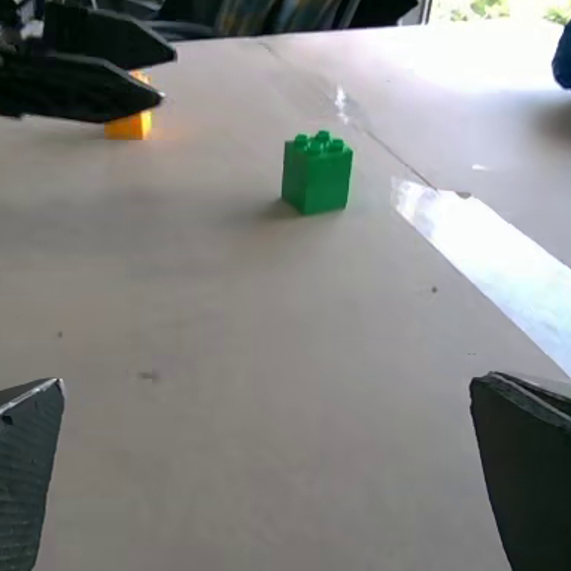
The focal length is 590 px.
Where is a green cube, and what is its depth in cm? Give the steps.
Position in the image: (318, 163)
Edges: (315, 213), (319, 131)
Size in pixels = √((319 - 315)² + (213 - 131)²) = 82 px
Real size ≈ 4.7 cm
Distance = focal length × real size / size in pixels = 590 × 4.7 / 82 = 33.8 cm
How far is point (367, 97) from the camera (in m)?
0.523
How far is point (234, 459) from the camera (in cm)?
21.4
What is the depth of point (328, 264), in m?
0.313
